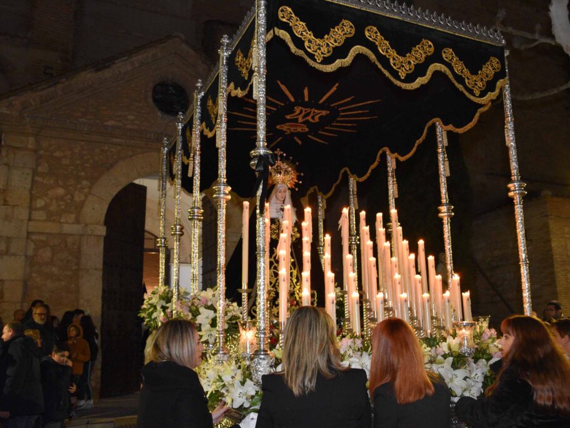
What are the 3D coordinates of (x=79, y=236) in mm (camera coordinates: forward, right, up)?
(9860, -3619, -391)

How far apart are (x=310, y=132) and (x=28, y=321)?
424 centimetres

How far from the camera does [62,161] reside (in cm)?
1001

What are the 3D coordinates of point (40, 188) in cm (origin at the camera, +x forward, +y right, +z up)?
(976, -427, 45)

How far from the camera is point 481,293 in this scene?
47.5 feet

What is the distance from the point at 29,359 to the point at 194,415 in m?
3.60

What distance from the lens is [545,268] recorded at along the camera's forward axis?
12482mm

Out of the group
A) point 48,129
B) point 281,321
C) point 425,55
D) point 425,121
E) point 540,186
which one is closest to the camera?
point 281,321

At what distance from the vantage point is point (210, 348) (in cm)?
492

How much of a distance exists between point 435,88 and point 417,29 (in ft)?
4.03

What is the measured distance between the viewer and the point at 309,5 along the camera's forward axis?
14.2ft

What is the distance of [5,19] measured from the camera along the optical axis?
45.6ft

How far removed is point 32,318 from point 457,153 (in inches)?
436

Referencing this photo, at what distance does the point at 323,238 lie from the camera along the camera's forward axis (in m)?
7.48

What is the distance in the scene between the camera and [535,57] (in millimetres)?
18436

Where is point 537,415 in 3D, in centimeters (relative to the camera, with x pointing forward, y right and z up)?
(270, 124, -98)

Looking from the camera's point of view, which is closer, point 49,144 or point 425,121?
point 425,121

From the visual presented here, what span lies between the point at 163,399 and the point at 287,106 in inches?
167

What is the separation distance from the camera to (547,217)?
12.5 metres

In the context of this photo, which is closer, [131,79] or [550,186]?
[131,79]

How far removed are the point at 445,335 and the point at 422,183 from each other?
8.62 metres

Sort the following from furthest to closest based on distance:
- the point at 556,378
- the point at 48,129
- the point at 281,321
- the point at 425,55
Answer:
1. the point at 48,129
2. the point at 425,55
3. the point at 281,321
4. the point at 556,378

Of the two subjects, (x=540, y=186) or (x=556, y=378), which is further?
(x=540, y=186)
